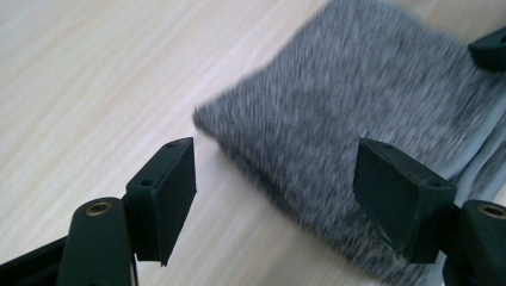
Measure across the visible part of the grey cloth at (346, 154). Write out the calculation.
Actual size ≈ 14.0 cm
Edges: (296, 221), (439, 34)
Apparent size = √((439 − 296)² + (221 − 34)²) = 235 px
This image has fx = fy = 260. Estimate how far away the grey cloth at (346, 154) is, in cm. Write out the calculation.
Distance from the camera = focal length × actual size / apparent size = 260 × 14.0 / 235 = 15.5 cm
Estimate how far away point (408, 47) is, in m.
0.15
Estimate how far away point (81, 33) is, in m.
0.22
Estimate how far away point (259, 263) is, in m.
0.13
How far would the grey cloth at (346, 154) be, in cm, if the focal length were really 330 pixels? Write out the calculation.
Distance from the camera = focal length × actual size / apparent size = 330 × 14.0 / 235 = 19.7 cm
